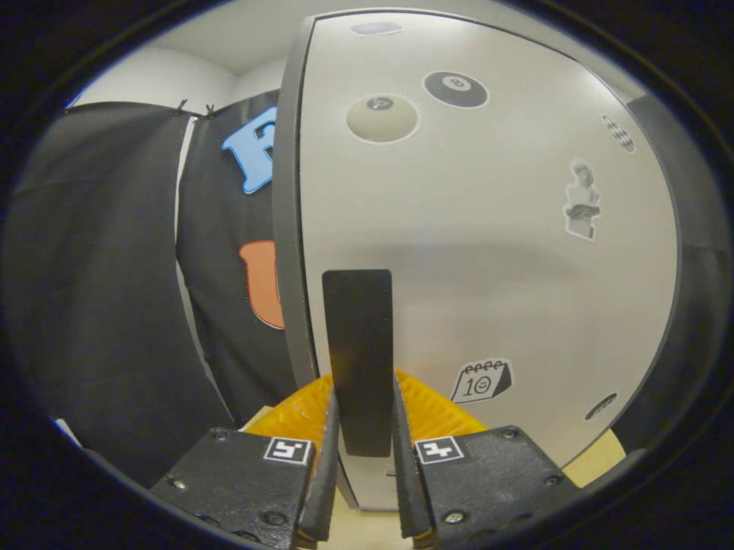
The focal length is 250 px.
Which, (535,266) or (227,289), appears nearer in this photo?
(535,266)

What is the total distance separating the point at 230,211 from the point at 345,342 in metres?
0.829

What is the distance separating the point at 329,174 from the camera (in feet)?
0.470

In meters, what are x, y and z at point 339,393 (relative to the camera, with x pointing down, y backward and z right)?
(0.070, -0.115, -0.014)

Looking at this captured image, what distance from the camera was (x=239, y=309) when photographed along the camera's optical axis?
2.494ft

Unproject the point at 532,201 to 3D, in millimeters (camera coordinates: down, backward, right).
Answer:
(-57, -133, 110)

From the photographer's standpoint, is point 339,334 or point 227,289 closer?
point 339,334

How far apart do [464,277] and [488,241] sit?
1.19 inches

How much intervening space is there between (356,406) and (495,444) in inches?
3.09

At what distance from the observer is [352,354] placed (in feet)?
0.374

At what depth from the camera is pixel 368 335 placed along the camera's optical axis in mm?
113

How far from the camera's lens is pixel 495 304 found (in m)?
0.144

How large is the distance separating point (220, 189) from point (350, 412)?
3.027 ft

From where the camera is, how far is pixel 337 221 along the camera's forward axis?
0.146m

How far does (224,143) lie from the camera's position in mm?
727

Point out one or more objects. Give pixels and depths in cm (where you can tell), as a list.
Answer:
- calendar sticker (482,380)
- shoe cabinet door (475,252): 14.0 cm
- black booth cloth (116,290)

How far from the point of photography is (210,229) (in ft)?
2.461

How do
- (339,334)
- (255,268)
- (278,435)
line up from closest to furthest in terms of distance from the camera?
(278,435)
(339,334)
(255,268)
